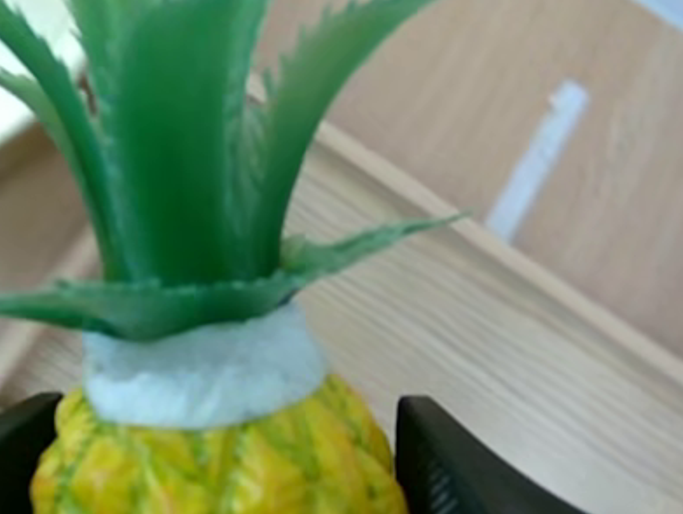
In this image, the depth of pixel x=434, y=21 is roughly 30.7 cm.
In this image, the depth of pixel x=234, y=422 is roughly 8.7 cm.
In this image, the depth of pixel x=144, y=479 is roughly 8.3 cm.
In this image, the depth of pixel x=678, y=401 is roughly 28.0 cm.
In this image, the depth of pixel x=357, y=97 is roughly 29.3 cm.
In this image, the depth of pixel x=638, y=151 is roughly 31.1 cm.
From the viewpoint of this photo, pixel x=311, y=394 is 9.4 cm away.
